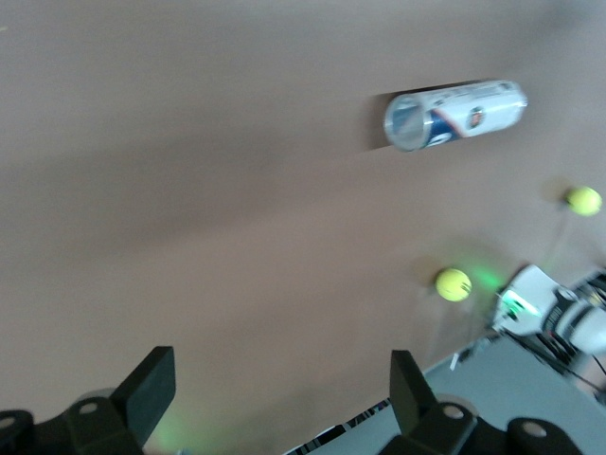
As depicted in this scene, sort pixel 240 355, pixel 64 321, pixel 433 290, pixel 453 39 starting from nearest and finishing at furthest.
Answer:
pixel 64 321 < pixel 453 39 < pixel 240 355 < pixel 433 290

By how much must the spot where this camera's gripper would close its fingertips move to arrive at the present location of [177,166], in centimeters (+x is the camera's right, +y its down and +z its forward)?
(-12.7, -13.2, 22.6)

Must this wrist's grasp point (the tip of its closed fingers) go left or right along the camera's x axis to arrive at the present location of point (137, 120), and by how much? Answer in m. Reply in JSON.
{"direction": "left", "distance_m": 0.151}

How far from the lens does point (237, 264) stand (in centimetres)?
49.3

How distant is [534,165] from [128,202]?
0.793m

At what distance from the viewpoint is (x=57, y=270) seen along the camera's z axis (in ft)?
1.235

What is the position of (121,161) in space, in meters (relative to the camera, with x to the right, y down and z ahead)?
(-0.182, -0.069, 0.360)

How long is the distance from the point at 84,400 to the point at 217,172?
331 mm

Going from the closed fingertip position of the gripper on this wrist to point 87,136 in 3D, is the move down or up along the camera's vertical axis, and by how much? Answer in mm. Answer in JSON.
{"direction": "up", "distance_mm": 149}

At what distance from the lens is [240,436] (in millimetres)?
687

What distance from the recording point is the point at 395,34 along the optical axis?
0.453 meters

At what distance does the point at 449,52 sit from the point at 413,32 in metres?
0.080

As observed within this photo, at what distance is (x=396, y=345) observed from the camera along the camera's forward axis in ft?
2.743

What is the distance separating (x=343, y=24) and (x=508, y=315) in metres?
0.929

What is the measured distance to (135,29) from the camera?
0.317 metres

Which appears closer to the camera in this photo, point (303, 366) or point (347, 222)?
point (347, 222)

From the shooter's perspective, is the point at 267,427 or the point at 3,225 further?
the point at 267,427

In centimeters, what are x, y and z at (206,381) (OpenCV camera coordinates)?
(-15.4, 23.3, 56.9)

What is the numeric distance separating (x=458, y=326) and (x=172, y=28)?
0.933 meters

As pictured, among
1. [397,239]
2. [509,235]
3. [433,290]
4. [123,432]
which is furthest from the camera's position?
[509,235]

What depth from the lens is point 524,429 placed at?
97mm

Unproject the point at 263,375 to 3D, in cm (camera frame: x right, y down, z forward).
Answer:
(-7.3, 25.0, 63.6)

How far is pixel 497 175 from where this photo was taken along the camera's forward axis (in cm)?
72.6

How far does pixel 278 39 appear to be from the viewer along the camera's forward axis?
383 mm

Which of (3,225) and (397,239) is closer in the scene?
(3,225)

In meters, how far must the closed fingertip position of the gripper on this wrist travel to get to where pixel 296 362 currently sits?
0.534

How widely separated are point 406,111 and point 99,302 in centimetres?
44.4
